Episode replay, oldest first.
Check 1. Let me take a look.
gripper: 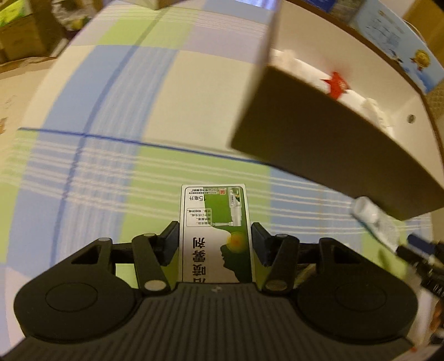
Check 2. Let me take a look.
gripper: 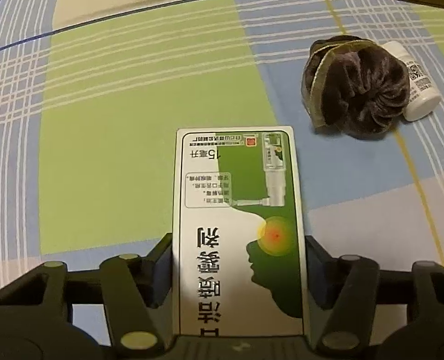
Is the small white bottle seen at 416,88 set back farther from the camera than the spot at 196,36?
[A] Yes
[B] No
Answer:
B
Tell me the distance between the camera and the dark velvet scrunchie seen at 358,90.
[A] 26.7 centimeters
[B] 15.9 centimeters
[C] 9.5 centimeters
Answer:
B
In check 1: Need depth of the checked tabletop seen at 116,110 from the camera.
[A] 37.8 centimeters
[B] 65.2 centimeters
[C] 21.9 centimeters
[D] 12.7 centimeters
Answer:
C
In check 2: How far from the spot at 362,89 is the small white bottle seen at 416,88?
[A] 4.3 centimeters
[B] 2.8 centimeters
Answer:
A
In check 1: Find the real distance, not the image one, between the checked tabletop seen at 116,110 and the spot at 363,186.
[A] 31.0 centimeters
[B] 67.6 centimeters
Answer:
A
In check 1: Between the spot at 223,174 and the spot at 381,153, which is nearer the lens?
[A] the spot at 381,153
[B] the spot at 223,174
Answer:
A
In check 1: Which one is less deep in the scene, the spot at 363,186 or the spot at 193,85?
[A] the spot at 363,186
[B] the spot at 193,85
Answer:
A
